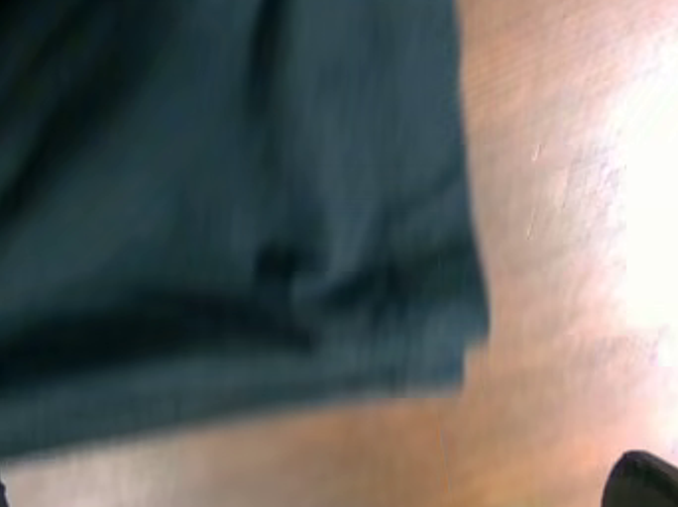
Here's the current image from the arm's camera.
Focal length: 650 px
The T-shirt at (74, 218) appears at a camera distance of 199 mm.
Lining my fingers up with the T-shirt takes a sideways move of 72 mm to the left.
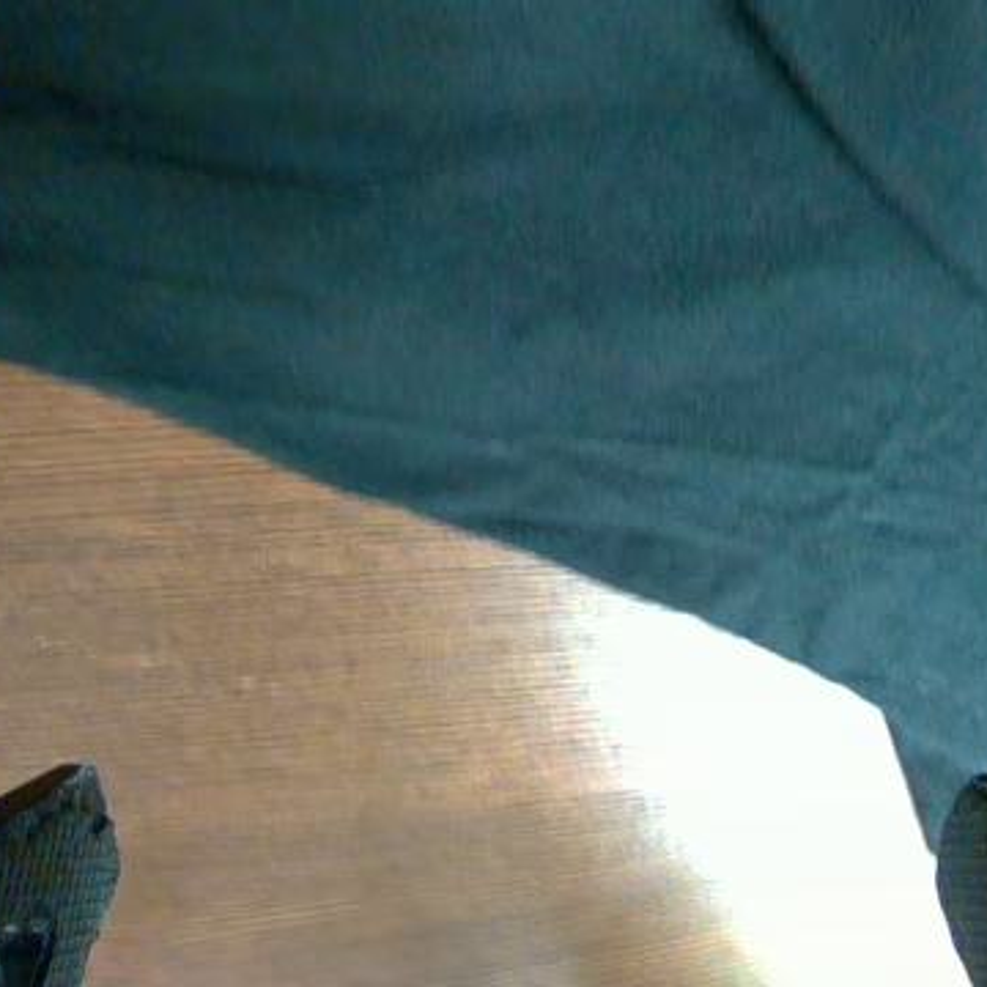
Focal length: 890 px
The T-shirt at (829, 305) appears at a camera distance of 177 mm.
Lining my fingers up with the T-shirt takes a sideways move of 60 mm to the right.
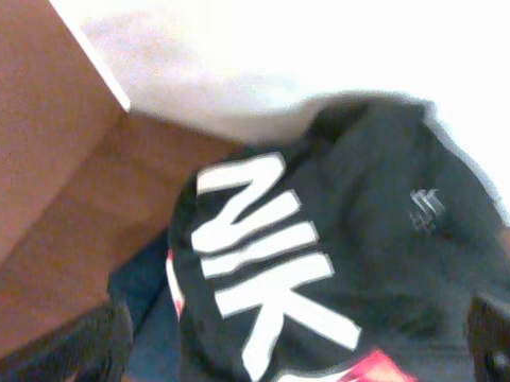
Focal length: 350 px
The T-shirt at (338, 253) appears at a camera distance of 230 mm.
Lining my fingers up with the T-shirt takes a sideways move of 25 mm to the right.
